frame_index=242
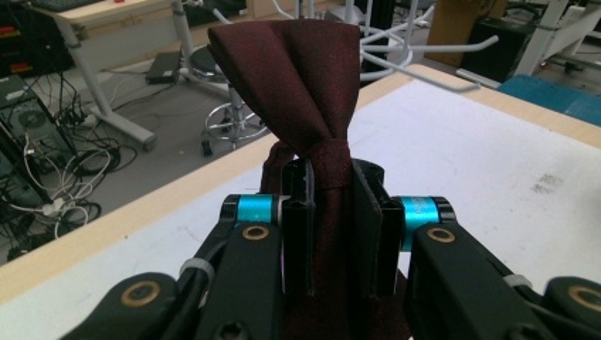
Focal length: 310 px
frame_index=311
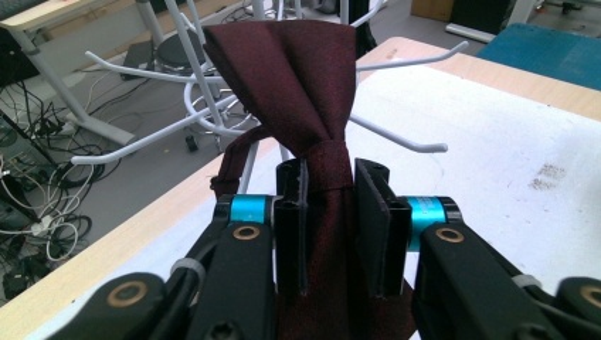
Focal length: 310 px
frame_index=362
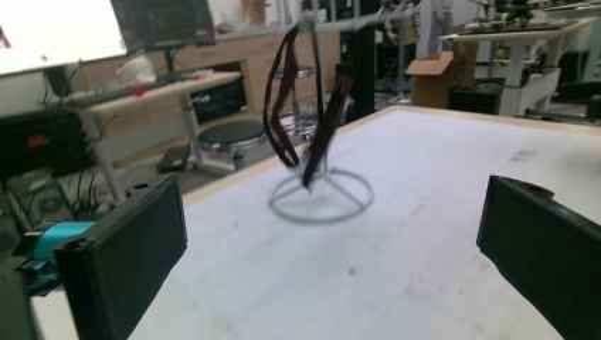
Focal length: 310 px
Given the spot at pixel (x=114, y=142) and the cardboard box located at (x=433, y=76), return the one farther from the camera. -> The cardboard box located at (x=433, y=76) is farther.
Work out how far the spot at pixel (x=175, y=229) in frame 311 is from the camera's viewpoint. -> I'd estimate 35.9 centimetres.
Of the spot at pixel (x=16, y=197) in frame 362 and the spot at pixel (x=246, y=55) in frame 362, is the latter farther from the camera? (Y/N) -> Y
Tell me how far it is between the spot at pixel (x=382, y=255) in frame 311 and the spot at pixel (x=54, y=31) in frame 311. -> Somewhere around 177.0 centimetres.
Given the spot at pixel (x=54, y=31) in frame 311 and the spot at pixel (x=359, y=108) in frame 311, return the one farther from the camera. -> The spot at pixel (x=54, y=31) in frame 311, I'd say.
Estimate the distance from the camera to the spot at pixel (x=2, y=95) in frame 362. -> Approximately 213.8 centimetres.
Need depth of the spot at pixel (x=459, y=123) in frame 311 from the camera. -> It's roughly 43.4 centimetres from the lens.
